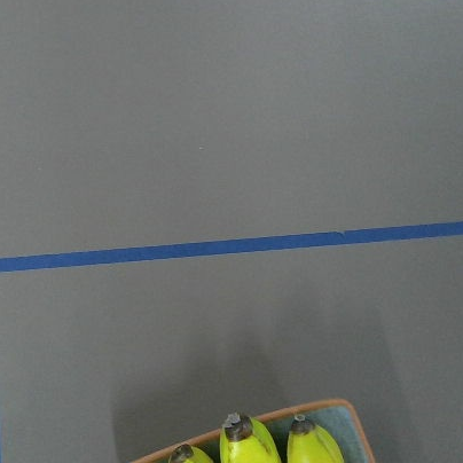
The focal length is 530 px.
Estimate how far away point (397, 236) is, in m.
0.40
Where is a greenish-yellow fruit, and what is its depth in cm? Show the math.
Pixel: (245, 439)
Opposite edges: (220, 437), (272, 437)
Apparent span = 272 - 220 = 52 px
True span ~ 3.2 cm
Depth = focal length * true span / apparent span = 530 * 3.2 / 52 = 32.6 cm
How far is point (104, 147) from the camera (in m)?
0.40
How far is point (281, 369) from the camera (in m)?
0.40
